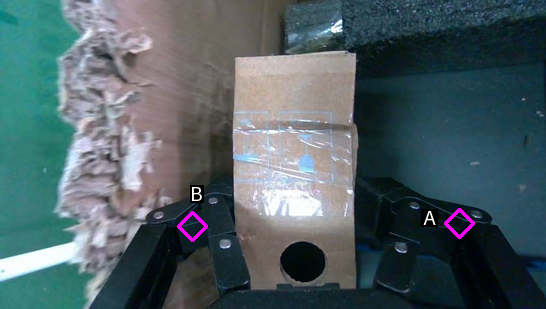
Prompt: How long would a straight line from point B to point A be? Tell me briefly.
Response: Somewhere around 103 mm.

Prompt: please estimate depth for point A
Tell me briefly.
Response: It's 105 mm away.

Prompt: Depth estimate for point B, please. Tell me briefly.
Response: The camera is 112 mm from point B.

